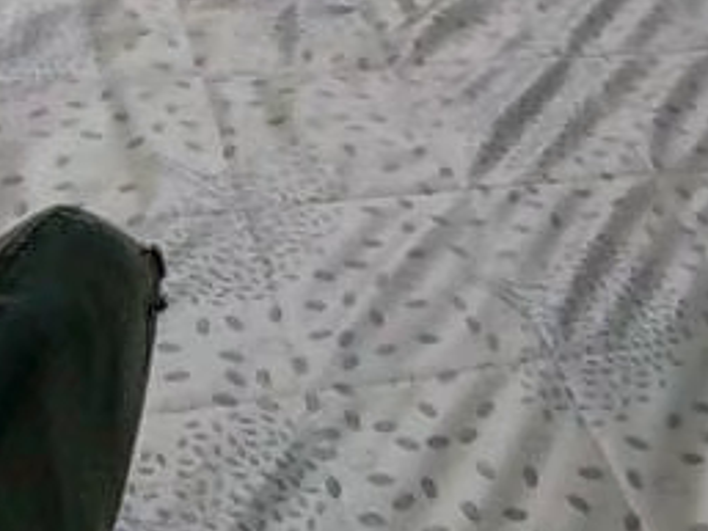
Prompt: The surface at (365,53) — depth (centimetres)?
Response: 55.4 cm

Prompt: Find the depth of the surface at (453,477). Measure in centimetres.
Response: 37.9 cm

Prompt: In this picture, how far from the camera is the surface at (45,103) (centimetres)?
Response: 49.9 cm

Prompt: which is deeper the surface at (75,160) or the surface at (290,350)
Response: the surface at (75,160)

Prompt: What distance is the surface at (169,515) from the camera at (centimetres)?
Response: 35.8 cm

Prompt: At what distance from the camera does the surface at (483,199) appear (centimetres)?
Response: 48.5 cm

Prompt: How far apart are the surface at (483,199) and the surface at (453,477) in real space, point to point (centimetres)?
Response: 14.7 cm

